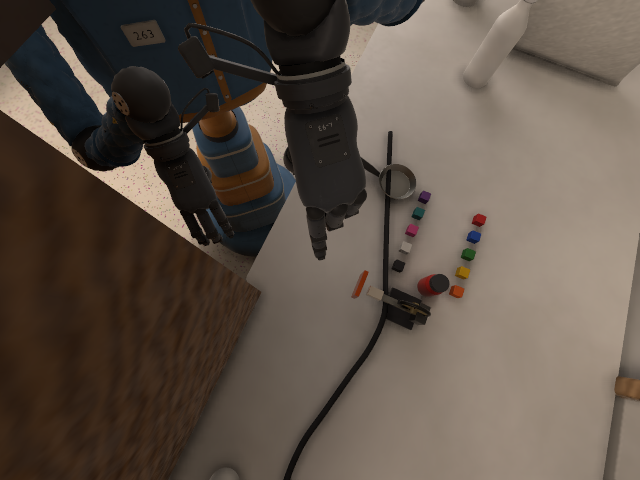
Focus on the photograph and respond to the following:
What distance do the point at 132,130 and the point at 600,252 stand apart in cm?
125.6

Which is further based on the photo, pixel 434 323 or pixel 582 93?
pixel 582 93

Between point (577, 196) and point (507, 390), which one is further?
point (577, 196)

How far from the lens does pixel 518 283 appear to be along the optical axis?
89.3 cm

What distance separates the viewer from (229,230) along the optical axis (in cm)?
56.4

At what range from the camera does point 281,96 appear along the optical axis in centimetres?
25.1

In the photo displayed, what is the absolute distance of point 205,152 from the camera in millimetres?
1019

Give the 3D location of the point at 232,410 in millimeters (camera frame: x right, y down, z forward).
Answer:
(-225, 439, 773)

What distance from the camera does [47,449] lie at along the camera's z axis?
0.826 ft

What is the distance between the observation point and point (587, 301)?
886mm

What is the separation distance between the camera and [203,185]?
0.49 meters

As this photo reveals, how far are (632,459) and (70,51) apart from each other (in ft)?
11.22

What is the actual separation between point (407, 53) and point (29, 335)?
1.29 m

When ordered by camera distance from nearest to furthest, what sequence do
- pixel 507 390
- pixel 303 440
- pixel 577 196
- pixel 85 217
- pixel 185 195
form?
pixel 85 217
pixel 185 195
pixel 303 440
pixel 507 390
pixel 577 196

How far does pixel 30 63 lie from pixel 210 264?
487 mm

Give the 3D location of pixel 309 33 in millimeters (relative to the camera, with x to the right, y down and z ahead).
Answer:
(-8, -155, 225)

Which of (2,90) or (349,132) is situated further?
(2,90)

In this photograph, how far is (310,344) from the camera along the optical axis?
82.4cm

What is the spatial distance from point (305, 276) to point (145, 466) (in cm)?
52.4

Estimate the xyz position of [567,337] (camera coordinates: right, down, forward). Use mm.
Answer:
(705, 278, 856)

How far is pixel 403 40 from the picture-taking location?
1127mm

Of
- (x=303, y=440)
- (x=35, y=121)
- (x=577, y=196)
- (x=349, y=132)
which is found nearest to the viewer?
(x=349, y=132)

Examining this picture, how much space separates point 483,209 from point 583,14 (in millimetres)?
667
